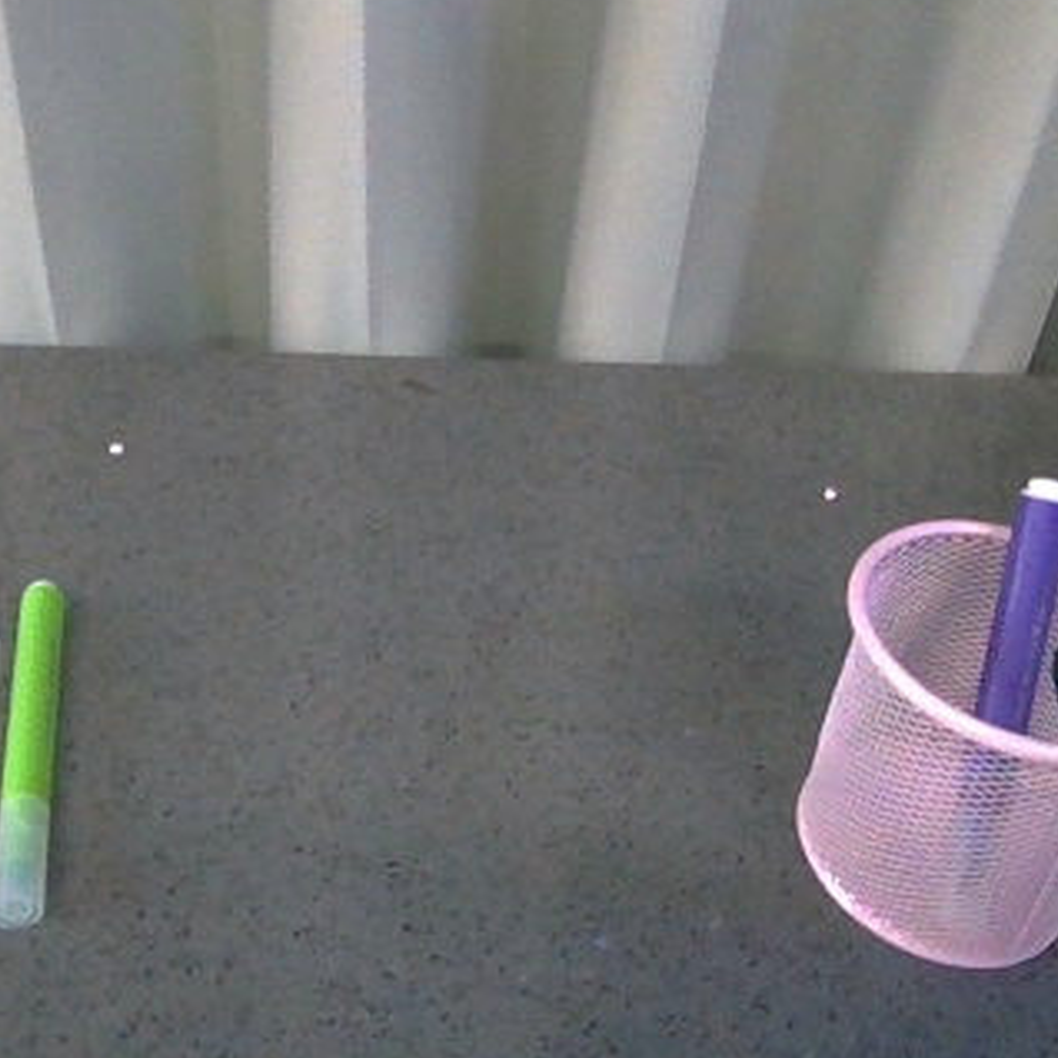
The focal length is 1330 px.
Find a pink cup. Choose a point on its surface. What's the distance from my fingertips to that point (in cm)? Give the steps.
Where the fingertips would meet: pixel (510, 618), depth ≈ 10.2 cm
Pink cup: pixel (959, 853), depth ≈ 36.0 cm
Forward = object depth − fingertip depth = 36.0 − 10.2 = 25.8 cm
Right of the fingertips ≈ 14.6 cm
Down from the fingertips ≈ 11.9 cm
Total distance = √(forward² + right² + down²) = √(25.8² + 14.6² + 11.9²) = 31.9 cm
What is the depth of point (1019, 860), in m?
0.357
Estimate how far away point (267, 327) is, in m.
0.696
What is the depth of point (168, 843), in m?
0.408
